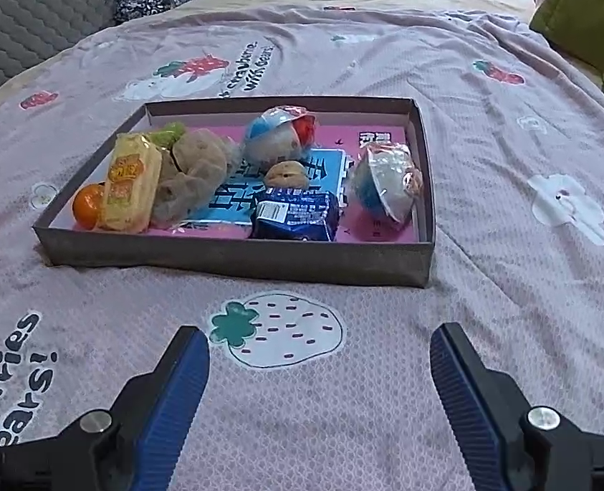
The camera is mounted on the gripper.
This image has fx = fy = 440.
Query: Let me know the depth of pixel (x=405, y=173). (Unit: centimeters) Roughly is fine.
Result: 29 cm.
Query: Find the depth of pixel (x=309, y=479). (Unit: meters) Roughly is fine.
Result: 0.18 m.
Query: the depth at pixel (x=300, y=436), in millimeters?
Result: 195 mm.
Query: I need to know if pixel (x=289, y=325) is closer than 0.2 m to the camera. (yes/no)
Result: No.
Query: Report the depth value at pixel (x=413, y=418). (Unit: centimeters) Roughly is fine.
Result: 20 cm.
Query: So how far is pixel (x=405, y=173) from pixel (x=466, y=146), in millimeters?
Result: 151 mm.
